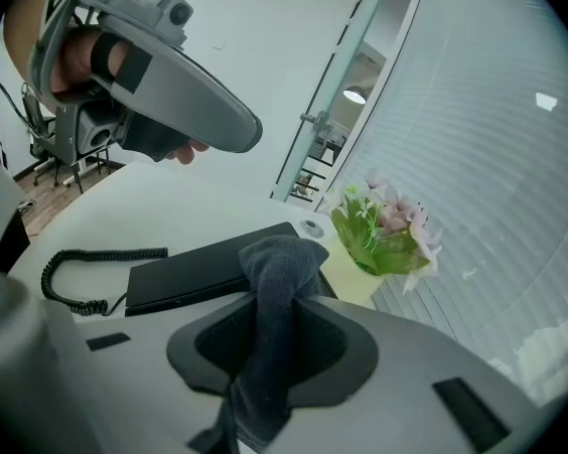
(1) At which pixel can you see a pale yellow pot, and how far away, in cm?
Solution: (350, 275), 21.2 centimetres
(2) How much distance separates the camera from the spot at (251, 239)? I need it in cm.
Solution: 15.5 centimetres
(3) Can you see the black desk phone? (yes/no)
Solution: Yes
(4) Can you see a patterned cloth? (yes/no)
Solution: No
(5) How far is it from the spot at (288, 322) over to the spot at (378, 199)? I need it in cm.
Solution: 21.8 centimetres
